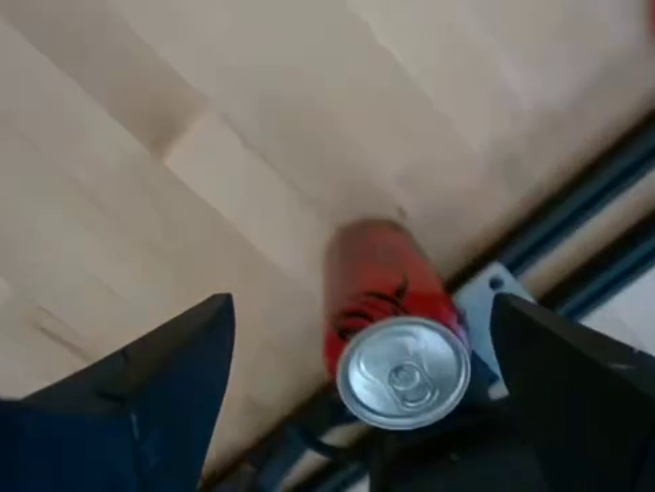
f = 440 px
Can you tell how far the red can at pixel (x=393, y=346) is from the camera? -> approximately 16.8 cm
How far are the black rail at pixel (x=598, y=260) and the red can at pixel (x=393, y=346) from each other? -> approximately 19.2 cm
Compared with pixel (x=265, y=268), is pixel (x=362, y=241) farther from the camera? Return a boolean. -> false
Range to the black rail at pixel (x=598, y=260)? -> approximately 28.5 cm
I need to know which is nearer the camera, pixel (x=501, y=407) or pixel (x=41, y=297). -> pixel (x=501, y=407)
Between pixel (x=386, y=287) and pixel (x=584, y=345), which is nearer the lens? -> pixel (x=584, y=345)
